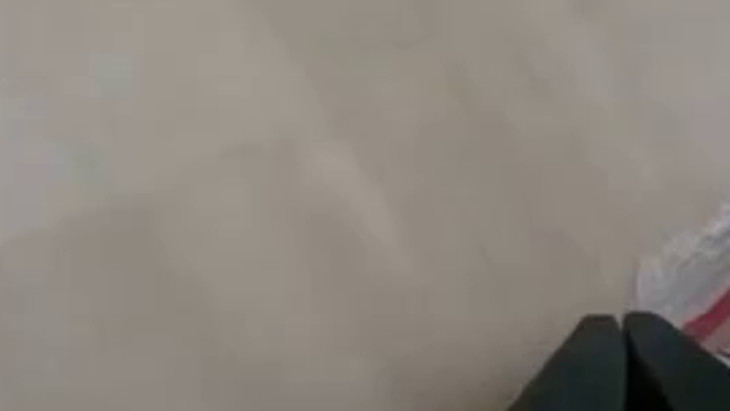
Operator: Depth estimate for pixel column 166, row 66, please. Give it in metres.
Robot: It's roughly 0.10 metres from the lens.
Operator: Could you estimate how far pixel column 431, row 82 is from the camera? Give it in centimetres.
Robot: 11 centimetres or so.
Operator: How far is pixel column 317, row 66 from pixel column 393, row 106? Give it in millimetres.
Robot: 10 millimetres
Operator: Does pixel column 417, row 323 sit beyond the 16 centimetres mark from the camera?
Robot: no
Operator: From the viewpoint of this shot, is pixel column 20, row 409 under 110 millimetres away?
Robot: yes
